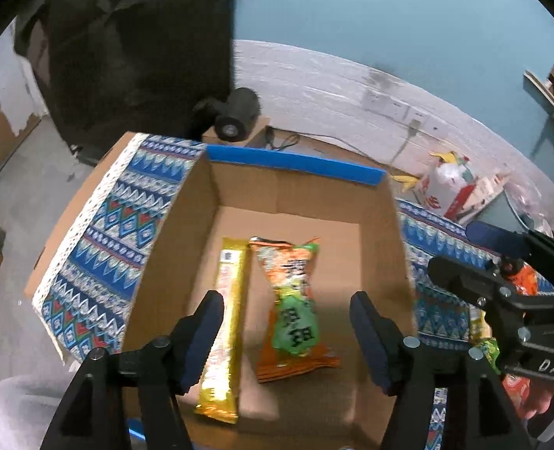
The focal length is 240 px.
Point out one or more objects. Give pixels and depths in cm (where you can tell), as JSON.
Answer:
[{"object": "gold stick packet", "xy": [225, 331]}, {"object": "orange-green snack bag", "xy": [292, 308], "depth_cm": 21.7}, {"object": "open cardboard box", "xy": [387, 249], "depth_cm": 22.9}]

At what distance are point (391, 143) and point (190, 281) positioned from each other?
88.5 cm

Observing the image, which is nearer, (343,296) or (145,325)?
(145,325)

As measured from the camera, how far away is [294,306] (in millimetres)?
218

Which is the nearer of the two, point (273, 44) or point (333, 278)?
point (333, 278)

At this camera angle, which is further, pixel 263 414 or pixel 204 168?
pixel 204 168

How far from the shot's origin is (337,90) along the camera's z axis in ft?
2.423

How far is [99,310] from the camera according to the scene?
237 mm

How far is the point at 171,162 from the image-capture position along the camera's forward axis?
384 millimetres

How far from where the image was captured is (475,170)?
0.725 metres

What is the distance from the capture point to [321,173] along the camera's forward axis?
10.90 inches

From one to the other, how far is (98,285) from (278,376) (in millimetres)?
271

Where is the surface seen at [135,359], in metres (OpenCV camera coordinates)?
(-0.052, 0.048, 0.065)

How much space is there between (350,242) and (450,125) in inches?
29.15

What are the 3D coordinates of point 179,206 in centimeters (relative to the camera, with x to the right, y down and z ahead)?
(-10.1, -2.0, 23.1)

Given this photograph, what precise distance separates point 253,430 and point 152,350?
0.215 m

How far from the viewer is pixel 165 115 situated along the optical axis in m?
0.572

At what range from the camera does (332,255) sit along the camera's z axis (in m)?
0.318
